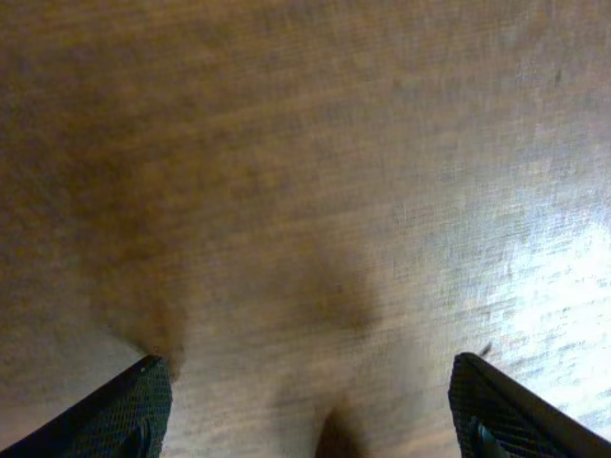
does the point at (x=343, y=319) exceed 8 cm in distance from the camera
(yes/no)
Yes
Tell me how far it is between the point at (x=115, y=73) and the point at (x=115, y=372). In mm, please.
The distance is about 68 mm.
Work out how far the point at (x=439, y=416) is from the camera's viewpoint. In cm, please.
It's about 11.8 cm away.
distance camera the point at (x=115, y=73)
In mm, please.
85 mm.
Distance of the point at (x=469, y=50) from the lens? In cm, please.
About 9.4 cm.
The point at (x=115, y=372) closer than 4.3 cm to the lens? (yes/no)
No
